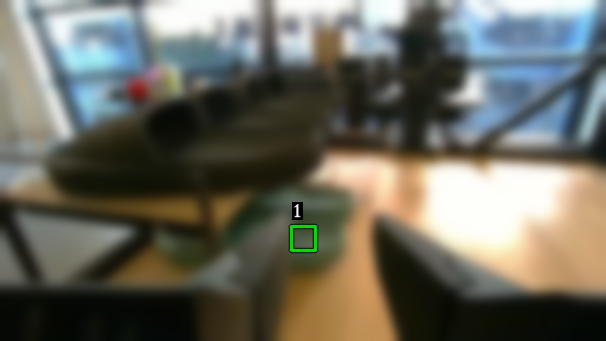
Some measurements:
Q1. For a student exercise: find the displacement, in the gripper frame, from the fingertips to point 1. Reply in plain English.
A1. To bring the fingertips to point 1, the gripper must move 14 mm to the left, 154 mm down and 239 mm forward.

